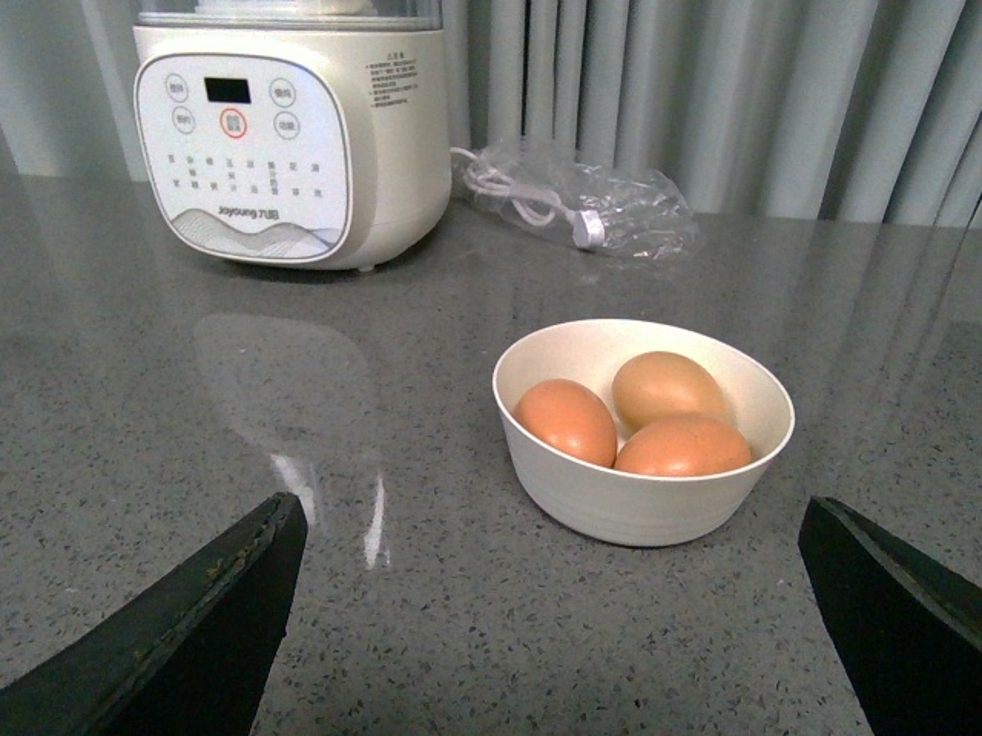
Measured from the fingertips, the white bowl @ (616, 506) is 121 mm away.
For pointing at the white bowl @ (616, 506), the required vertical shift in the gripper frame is down.
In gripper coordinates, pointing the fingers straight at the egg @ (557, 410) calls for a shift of 18 mm to the right and 64 mm down.
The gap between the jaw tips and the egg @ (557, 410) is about 144 mm.
